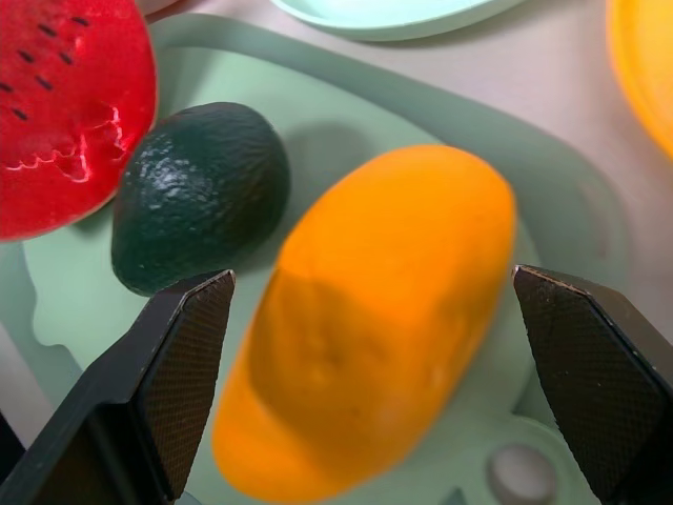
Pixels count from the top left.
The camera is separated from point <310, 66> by 200 mm.
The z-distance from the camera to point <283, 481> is 91 mm.
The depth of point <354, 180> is 110 mm.
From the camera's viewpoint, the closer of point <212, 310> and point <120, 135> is point <212, 310>.
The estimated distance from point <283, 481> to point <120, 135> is 185 mm.
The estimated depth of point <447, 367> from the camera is 101 mm.
